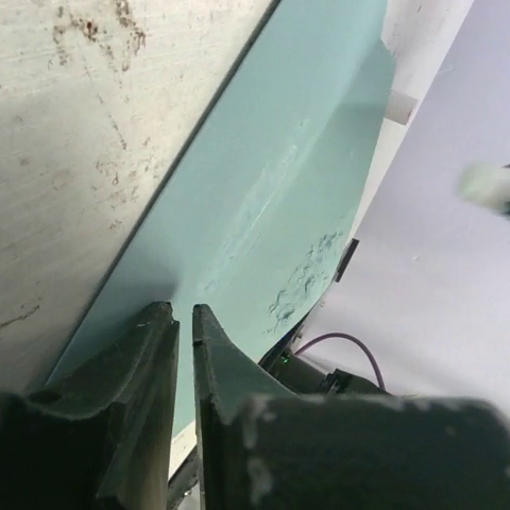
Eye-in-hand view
Which way is the white-and-green glue tube from the fingertips, left or right, and how far? Use cm.
12.3 centimetres to the right.
Along the approach vector, what's the offset from the TCP to the white-and-green glue tube? Use cm.
5.7 centimetres.
